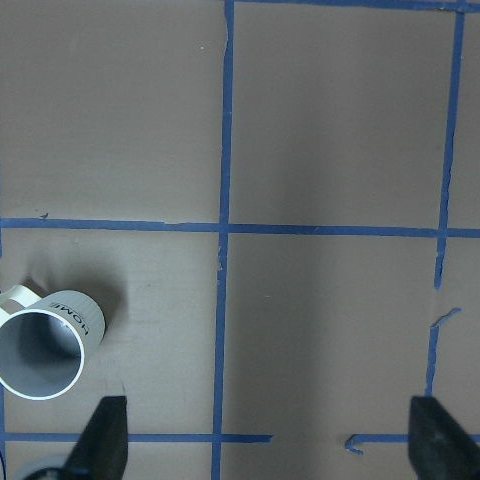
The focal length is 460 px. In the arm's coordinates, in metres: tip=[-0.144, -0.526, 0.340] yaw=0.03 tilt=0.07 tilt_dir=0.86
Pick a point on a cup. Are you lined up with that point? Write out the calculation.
Cup: at (42, 342)
Going straight down, the gripper lands at: (227, 275)
Error right in the picture ≈ -0.203 m
Error up in the picture ≈ -0.069 m
Picture right, in the arm's axes = (cos(yaw), sin(yaw)) = (cos(0.03), sin(0.03)) = (1.000, 0.030)
Picture up, in the arm's axes = (-sin(yaw), cos(yaw)) = (-0.030, 1.000)
Move = error right * picture right + error up * picture up = -0.203 * (1.000, 0.030) + (-0.069) * (-0.030, 1.000) = (-0.201, -0.075) m
New position = tip + move = (-0.144, -0.526) + (-0.201, -0.075) = (-0.345, -0.601) m
Length of the move = sqrt((-0.201)^2 + (-0.075)^2) = 0.215 m
Lined up (within 0.02 m)? 0.215 >= 0.02, so no
